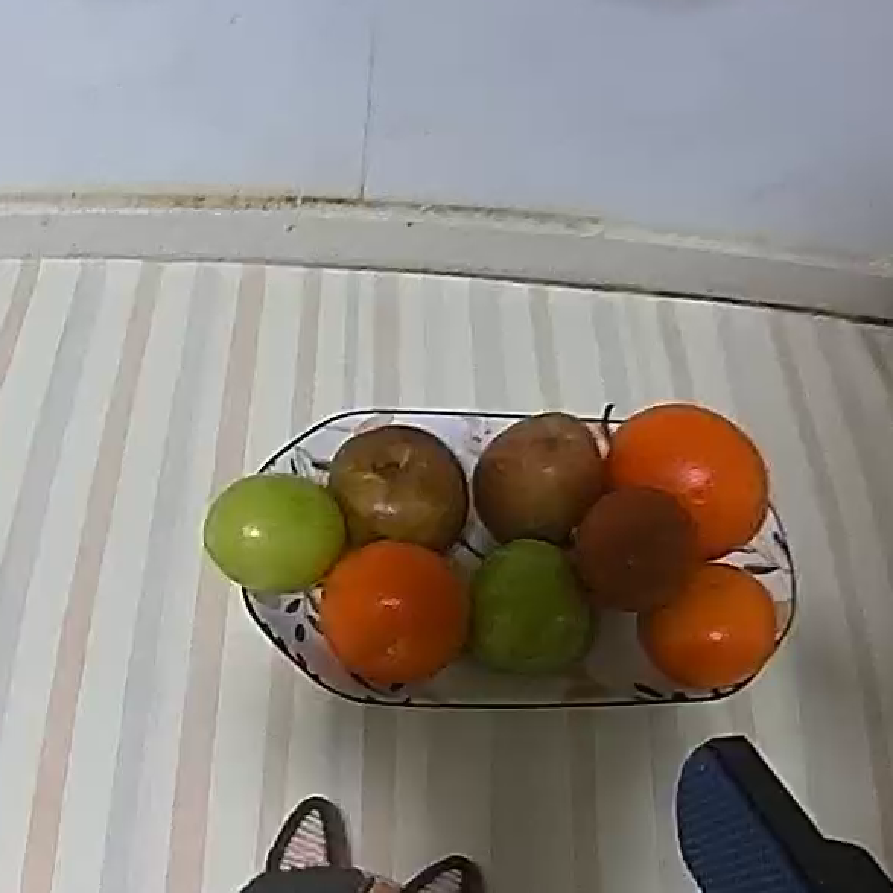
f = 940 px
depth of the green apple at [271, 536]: 38.8 centimeters
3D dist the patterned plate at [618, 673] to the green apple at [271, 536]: 17.6 centimeters
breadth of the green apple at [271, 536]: 6.0 centimeters
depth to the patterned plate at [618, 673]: 41.8 centimeters
